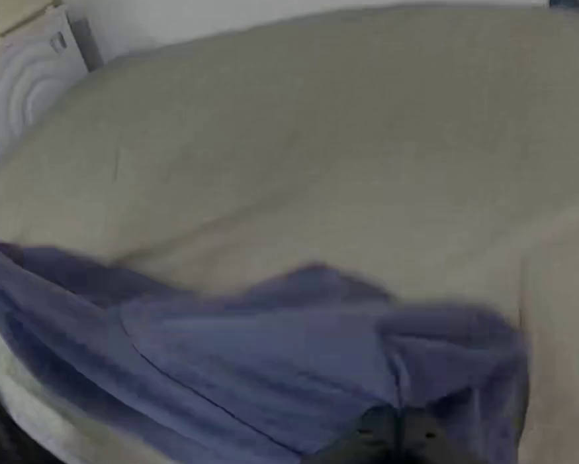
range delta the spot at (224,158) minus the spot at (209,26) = -82.6 centimetres
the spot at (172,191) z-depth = 43.8 centimetres
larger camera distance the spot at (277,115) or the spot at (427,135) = the spot at (277,115)
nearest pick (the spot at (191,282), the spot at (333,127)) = the spot at (191,282)
